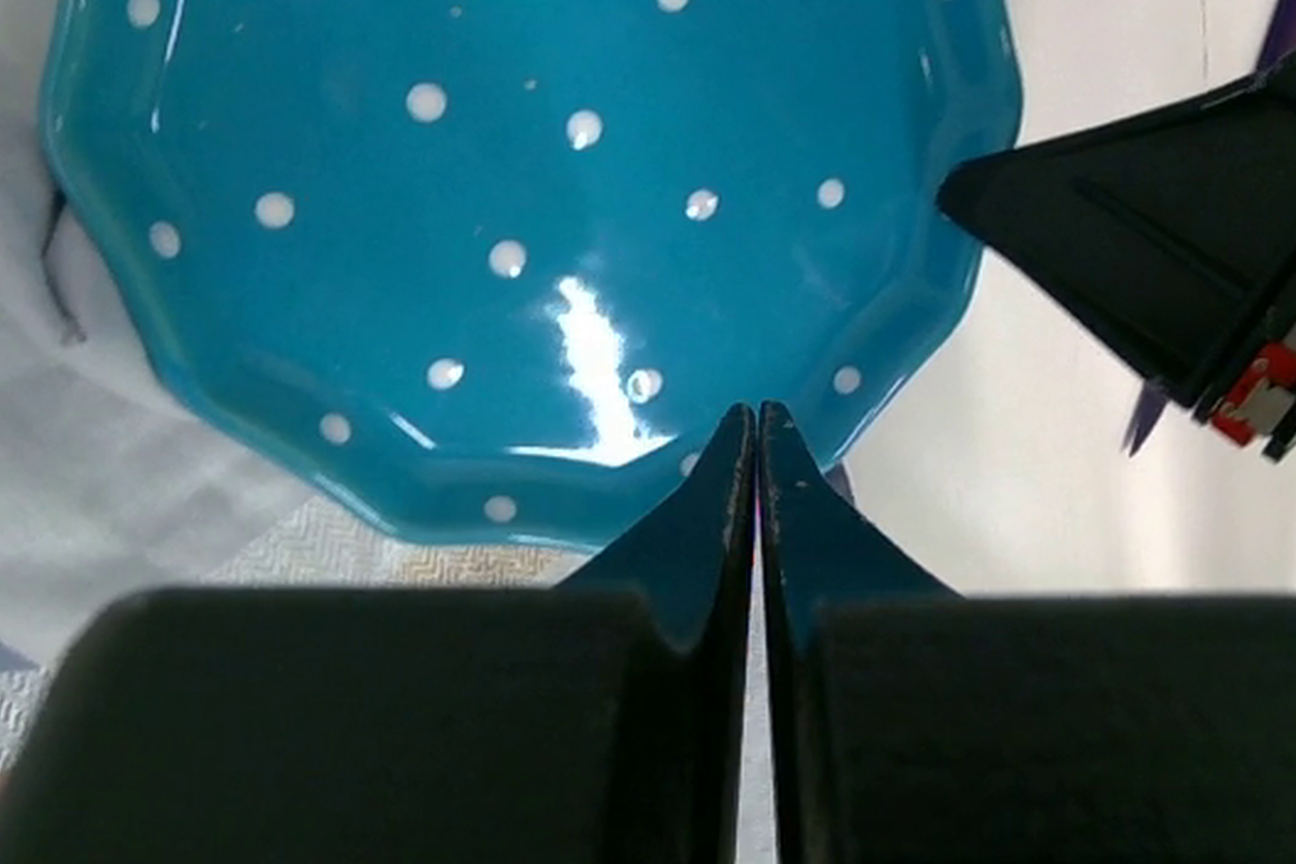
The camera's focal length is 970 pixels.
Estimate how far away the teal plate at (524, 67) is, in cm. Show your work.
Actual size ≈ 19.6 cm
Edge pixels: (45, 128), (1014, 128)
Apparent size = 1014 − 45 = 969 px
Distance = focal length × actual size / apparent size = 970 × 19.6 / 969 = 19.6 cm
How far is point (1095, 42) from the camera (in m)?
0.313
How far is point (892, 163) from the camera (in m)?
0.231
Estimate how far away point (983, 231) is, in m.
0.219
